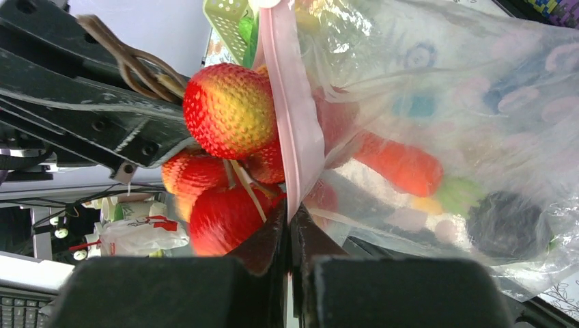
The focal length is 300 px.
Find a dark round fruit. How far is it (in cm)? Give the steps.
Position in the image: (509, 232)
Opposite edges: (490, 194), (523, 260)
Size in pixels = √((523 - 490)² + (260 - 194)²) = 74 px
True size ≈ 6.7 cm
Depth = focal length × true size / size in pixels = 300 × 6.7 / 74 = 27.2 cm
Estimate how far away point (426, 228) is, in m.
0.296
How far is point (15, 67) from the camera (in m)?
0.142
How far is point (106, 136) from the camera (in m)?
0.173
